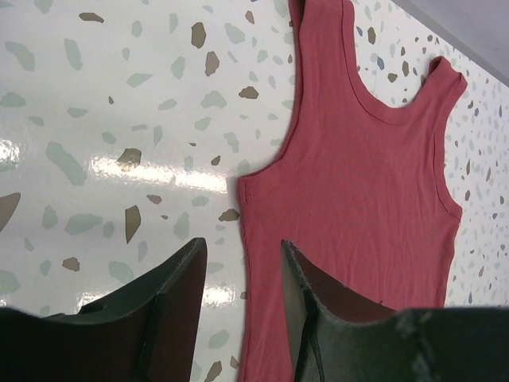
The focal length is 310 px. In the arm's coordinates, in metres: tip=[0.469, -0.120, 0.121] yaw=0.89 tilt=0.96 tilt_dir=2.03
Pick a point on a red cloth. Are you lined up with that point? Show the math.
Red cloth: pixel (352, 189)
Going straight down, the gripper lands at: (176, 224)
Gap right in the picture ≈ 0.197 m
Gap up in the picture ≈ 0.028 m
Picture right, in the arm's axes = (cos(yaw), sin(yaw)) = (cos(0.89), sin(0.89)) = (0.629, 0.777)
Picture up, in the arm's axes = (-sin(yaw), cos(yaw)) = (-0.777, 0.629)
Move = gap right × picture right + gap up × picture up = 0.197 × (0.629, 0.777) + 0.028 × (-0.777, 0.629) = (0.102, 0.171) m
Target = tip + move = (0.469, -0.120) + (0.102, 0.171) = (0.571, 0.051) m
Length of the move = √(0.102² + 0.171²) = 0.199 m
Lined up (within 0.02 m)? 0.199 ≥ 0.02, so no
